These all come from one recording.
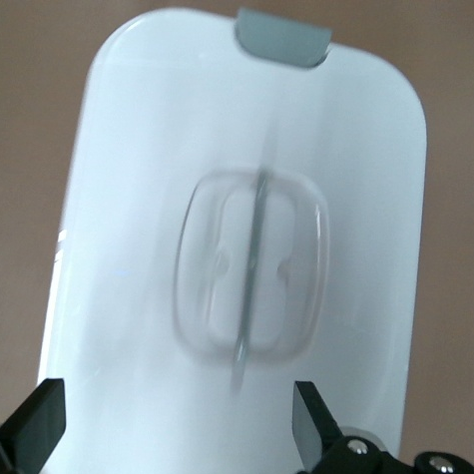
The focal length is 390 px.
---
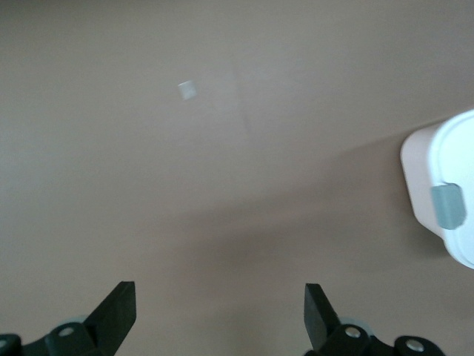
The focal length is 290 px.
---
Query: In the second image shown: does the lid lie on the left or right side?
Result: Right.
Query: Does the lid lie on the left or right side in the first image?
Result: Left.
